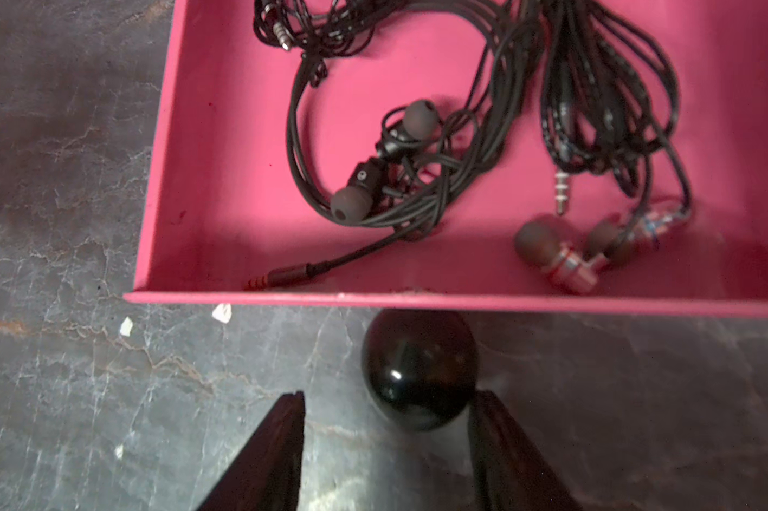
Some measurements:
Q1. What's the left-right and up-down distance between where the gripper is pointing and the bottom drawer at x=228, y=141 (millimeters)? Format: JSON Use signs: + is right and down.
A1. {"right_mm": -61, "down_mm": -45}

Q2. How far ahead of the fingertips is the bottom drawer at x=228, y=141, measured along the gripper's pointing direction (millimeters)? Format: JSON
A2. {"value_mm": 76}

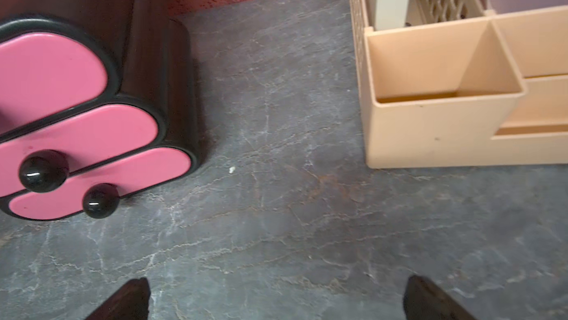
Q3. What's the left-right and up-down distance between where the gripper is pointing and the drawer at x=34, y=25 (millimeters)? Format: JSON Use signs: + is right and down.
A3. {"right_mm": -132, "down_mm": -72}

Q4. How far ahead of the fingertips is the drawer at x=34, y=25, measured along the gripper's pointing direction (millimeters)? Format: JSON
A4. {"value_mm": 97}

